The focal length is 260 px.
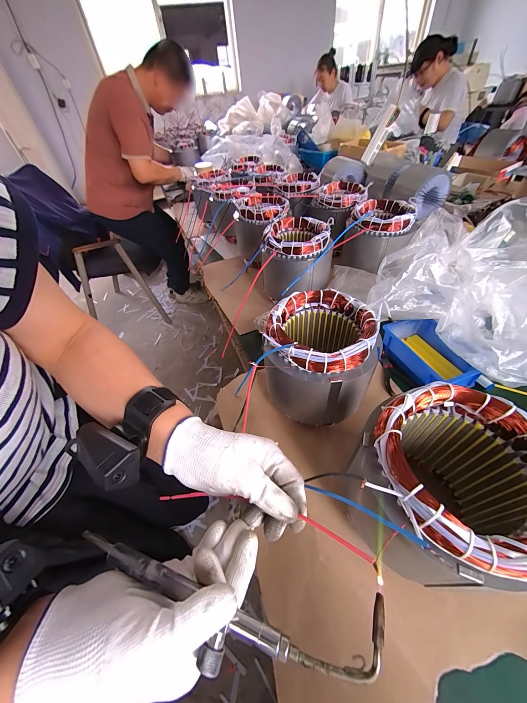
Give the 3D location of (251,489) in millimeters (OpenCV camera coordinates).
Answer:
(-10, 112, 208)

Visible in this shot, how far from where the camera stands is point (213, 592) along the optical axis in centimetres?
15.6

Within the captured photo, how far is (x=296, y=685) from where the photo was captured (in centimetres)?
28.5

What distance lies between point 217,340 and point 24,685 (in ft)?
5.381

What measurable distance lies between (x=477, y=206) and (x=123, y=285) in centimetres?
259.7

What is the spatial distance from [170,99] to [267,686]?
7.541ft

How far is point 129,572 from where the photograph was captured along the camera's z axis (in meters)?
0.187

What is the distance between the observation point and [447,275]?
1.406 feet

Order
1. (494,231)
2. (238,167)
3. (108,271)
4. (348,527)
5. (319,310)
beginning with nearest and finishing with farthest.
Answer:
(348,527) < (319,310) < (494,231) < (238,167) < (108,271)

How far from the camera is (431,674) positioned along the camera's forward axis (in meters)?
0.225

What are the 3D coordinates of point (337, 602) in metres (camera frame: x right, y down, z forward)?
(0.078, 0.265, 0.269)

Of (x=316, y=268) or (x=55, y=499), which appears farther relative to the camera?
(x=316, y=268)

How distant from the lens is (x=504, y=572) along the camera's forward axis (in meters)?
0.163

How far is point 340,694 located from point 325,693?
0.061ft

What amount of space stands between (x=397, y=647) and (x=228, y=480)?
0.233 metres

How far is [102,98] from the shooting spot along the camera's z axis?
3.704 ft

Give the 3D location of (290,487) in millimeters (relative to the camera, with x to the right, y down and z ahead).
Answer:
(24, 121, 226)

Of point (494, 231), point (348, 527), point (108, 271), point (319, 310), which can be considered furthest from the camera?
point (108, 271)

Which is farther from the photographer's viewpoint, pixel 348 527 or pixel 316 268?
pixel 316 268

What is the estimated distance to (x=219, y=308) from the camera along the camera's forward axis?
2.120 ft

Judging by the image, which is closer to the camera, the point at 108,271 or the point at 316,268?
the point at 316,268

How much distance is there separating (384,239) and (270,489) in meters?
0.588

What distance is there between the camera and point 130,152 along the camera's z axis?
47.21 inches
